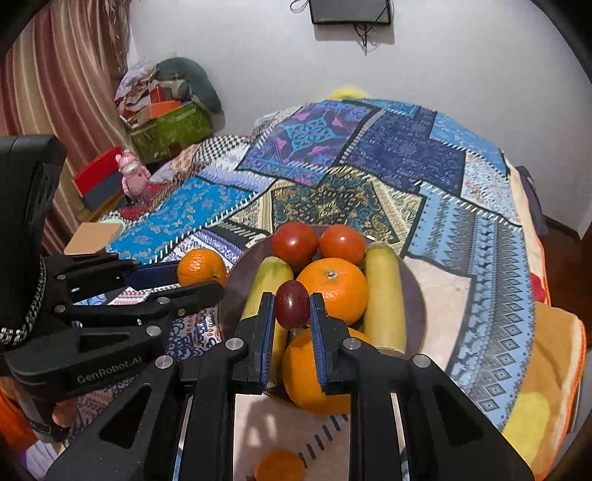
How far do you reckon the spot at pixel 409,174 is from the spot at pixel 298,178 (inches)? No need to be exact. Leave out the unit.
7
Determine the distance from the spot at pixel 473,140 to the spot at pixel 182,189. Answer in inches. No need to be exact. Leave out the unit.
26
Not the pixel distance, the real one: how far is the spot at pixel 431,267 from the spot at pixel 168,193 (inches)? No need to be exact. Leave out the unit.
31
Going by depth from the camera, is the spot at pixel 409,174 the nearer one relative to the spot at pixel 168,193? (yes/no)
Yes.
